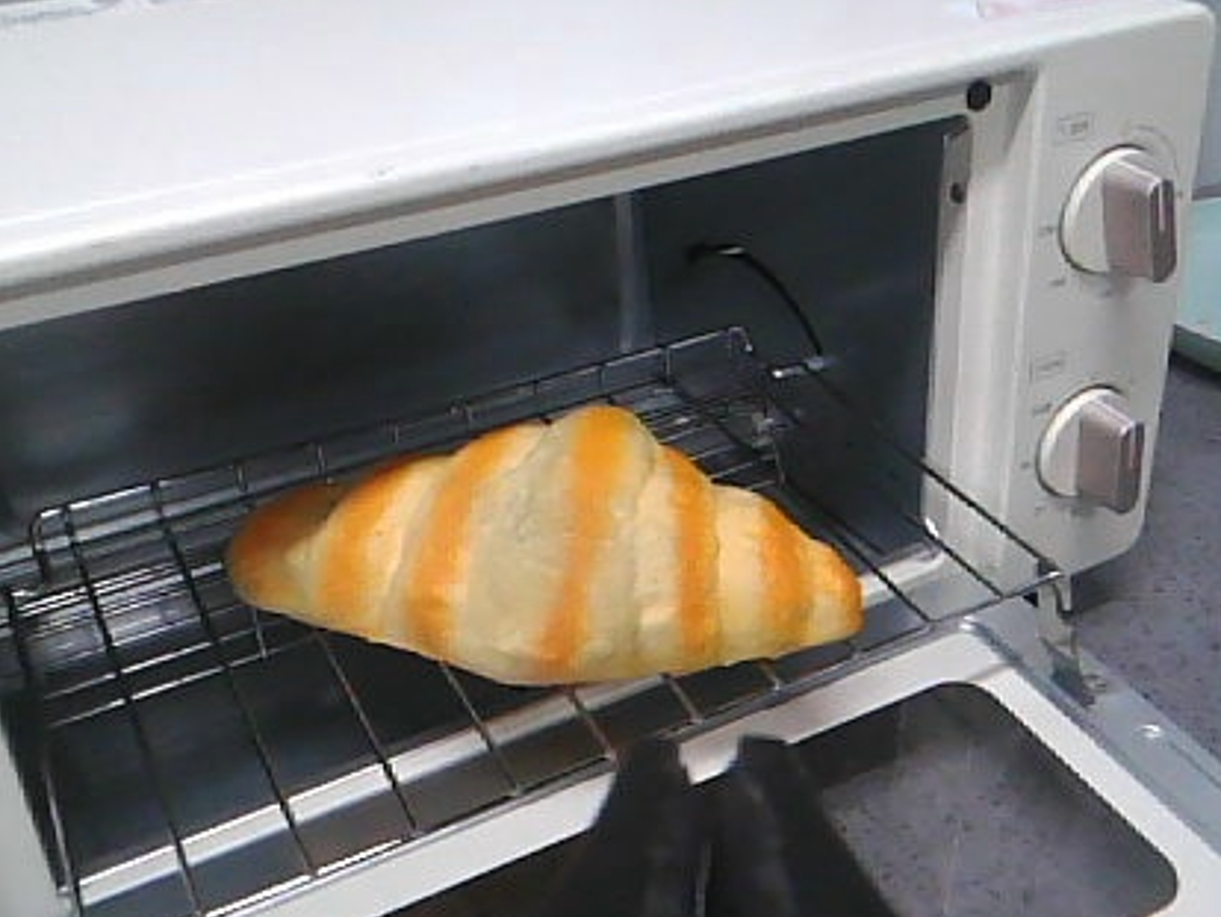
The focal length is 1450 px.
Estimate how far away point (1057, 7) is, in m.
0.367
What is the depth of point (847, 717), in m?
0.400
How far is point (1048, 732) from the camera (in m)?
0.384
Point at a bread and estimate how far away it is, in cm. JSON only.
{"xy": [544, 555], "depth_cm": 32.1}
